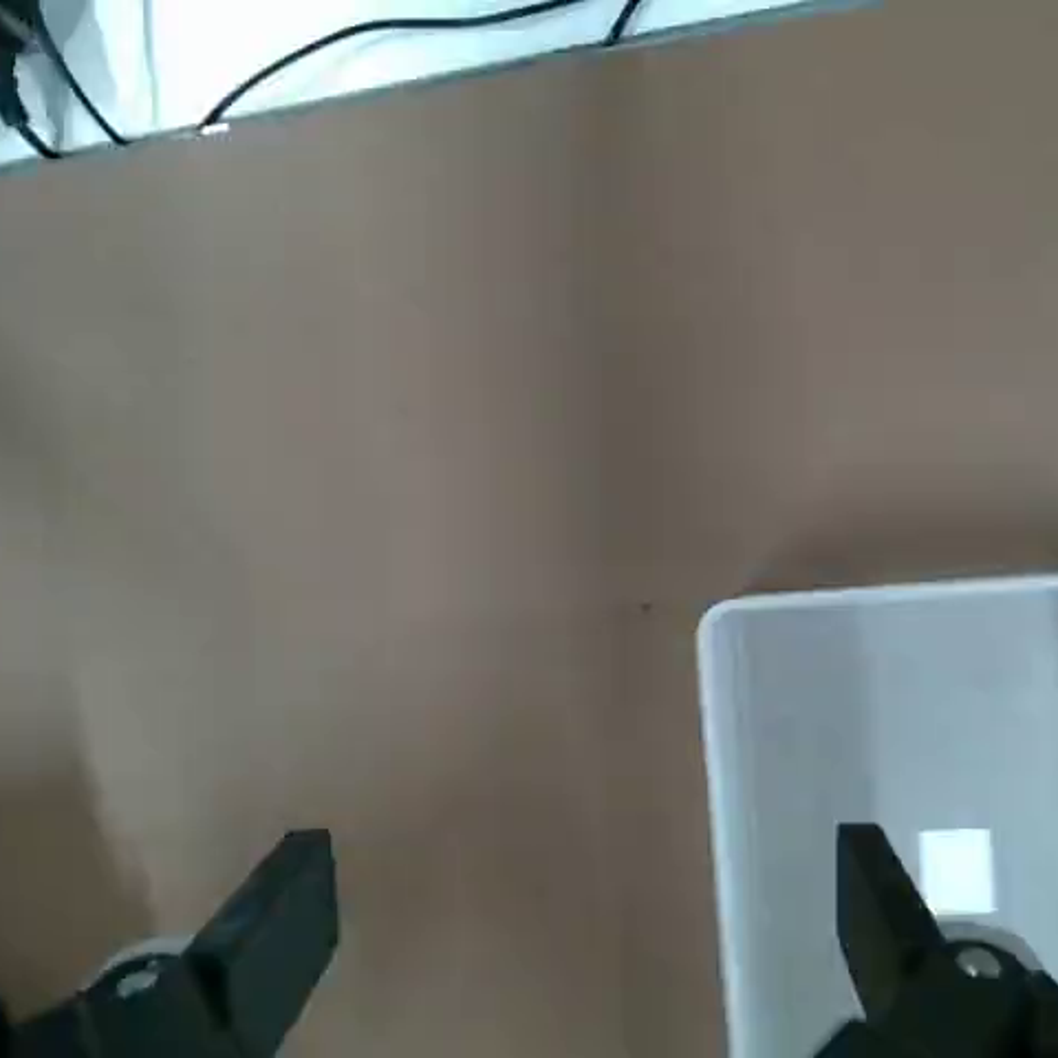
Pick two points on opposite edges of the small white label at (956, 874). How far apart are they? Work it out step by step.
True span ≈ 4.5 cm
Edge pixels: (954, 829), (959, 913)
Apparent span = sqrt((959 - 954)^2 + (913 - 829)^2) = 84 px
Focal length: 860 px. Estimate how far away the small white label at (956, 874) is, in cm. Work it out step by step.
Distance = focal length * true span / apparent span = 860 * 4.5 / 84 = 46.1 cm
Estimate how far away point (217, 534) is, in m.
0.49
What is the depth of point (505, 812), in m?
0.48
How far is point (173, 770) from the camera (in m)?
0.50
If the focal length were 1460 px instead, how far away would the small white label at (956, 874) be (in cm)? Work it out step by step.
Distance = focal length * true span / apparent span = 1460 * 4.5 / 84 = 78.2 cm
